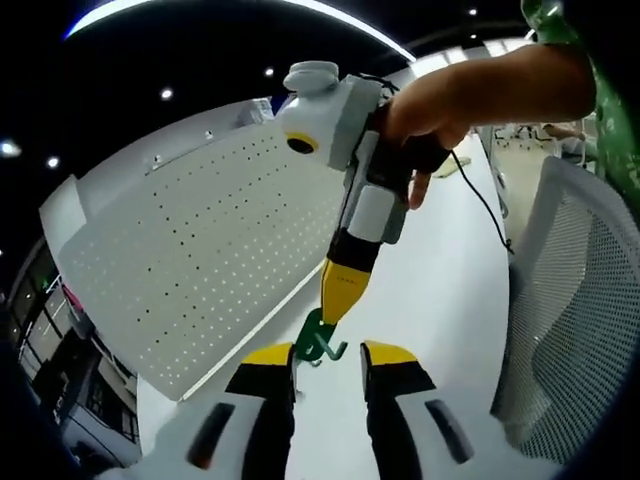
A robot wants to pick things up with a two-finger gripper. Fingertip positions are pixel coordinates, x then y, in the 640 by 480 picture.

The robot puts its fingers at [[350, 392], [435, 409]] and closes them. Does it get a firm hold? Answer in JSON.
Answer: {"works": false, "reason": "finger_hits_object"}

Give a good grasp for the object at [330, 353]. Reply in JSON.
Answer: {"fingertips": [[341, 390], [353, 352]]}

